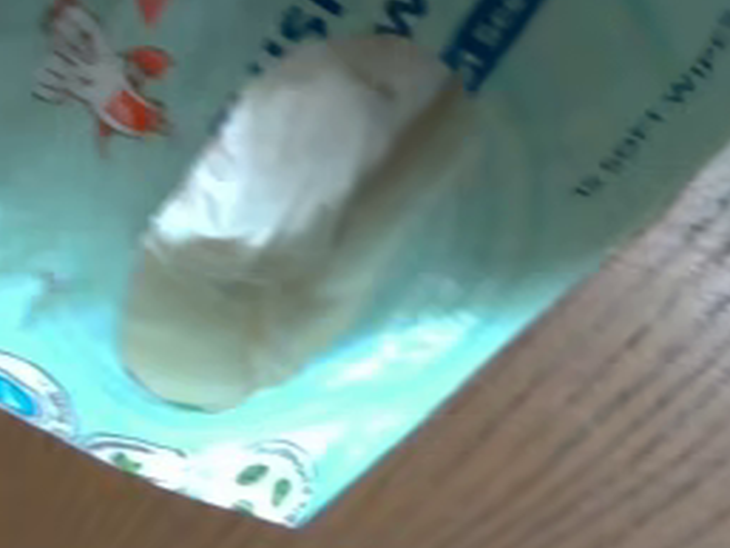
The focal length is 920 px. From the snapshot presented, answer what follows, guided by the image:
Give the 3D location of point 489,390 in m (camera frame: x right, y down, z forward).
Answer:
(0.019, 0.017, 0.136)

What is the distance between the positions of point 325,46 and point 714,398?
8.2 centimetres

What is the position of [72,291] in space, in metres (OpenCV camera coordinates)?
(-0.028, 0.002, 0.092)

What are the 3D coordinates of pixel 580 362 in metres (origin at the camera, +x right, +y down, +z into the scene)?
(0.031, 0.012, 0.130)

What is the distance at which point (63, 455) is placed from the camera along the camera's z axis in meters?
0.165

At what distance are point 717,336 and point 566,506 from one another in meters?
0.040

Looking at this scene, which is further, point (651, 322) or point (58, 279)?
point (651, 322)

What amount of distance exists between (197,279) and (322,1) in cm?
3.1

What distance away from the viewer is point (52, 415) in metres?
0.103

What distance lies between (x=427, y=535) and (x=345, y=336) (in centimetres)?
7.2

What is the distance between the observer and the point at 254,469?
0.110 m

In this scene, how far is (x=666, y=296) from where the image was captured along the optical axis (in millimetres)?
121

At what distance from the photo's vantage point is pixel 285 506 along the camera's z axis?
117mm

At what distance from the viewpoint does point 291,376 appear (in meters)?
0.097

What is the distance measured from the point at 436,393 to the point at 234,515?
0.231 feet

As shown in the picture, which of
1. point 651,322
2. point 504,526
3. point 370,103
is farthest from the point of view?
point 504,526

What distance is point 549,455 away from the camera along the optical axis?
141 millimetres

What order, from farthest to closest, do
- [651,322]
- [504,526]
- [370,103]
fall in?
1. [504,526]
2. [651,322]
3. [370,103]

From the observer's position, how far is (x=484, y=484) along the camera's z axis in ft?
0.481

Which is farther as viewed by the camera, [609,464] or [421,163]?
[609,464]

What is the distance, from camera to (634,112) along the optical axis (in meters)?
0.082

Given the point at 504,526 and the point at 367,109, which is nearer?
the point at 367,109
